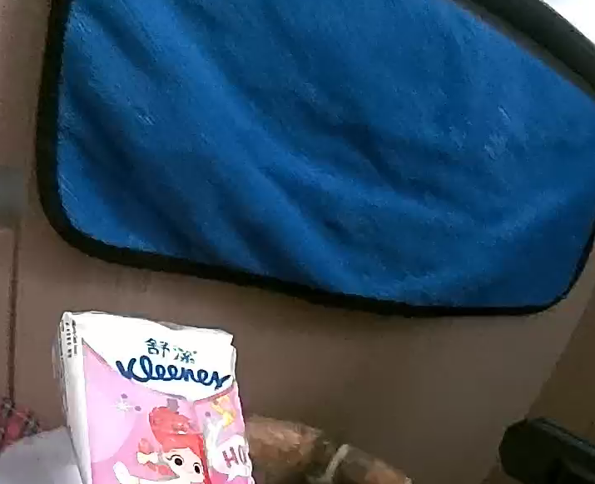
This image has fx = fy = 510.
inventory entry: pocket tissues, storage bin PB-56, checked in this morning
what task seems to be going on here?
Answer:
it looks like a robot or hand-held gripper is handling household items like a cloth and a tissue pack, though the exact task isn't clear.
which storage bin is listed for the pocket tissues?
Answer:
the pocket tissues are listed in storage bin PB-56.
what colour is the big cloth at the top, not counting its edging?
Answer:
the cloth is blue.
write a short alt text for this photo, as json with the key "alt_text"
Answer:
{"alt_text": "a small printed packet standing in front of a brown surface, with a dark-edged cloth above it"}
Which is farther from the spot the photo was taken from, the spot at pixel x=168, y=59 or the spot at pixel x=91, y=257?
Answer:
It's the spot at pixel x=91, y=257.
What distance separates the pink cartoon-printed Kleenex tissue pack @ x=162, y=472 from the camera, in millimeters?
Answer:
Around 102 millimetres.
